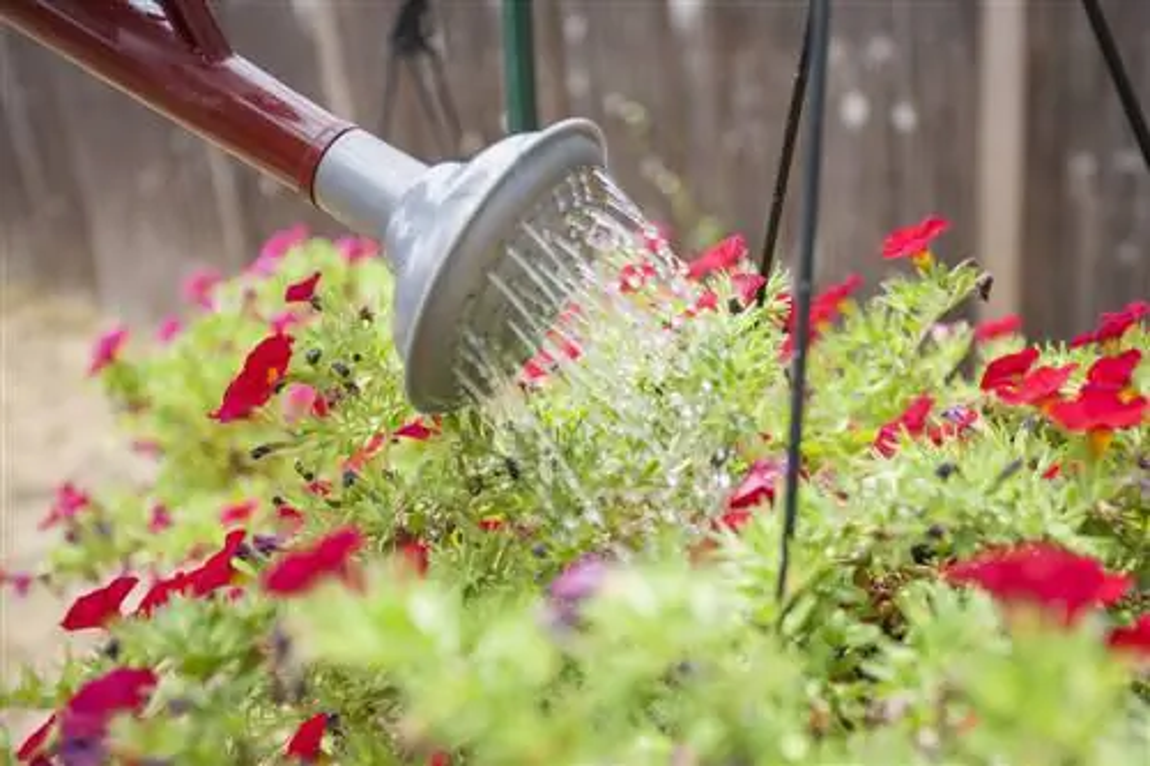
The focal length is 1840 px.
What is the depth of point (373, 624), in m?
0.534
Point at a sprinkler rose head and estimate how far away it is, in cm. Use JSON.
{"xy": [463, 244], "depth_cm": 63.6}
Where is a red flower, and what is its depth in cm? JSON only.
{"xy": [1043, 578], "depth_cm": 52.6}
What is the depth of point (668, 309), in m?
0.736
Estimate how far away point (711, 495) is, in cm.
69.3
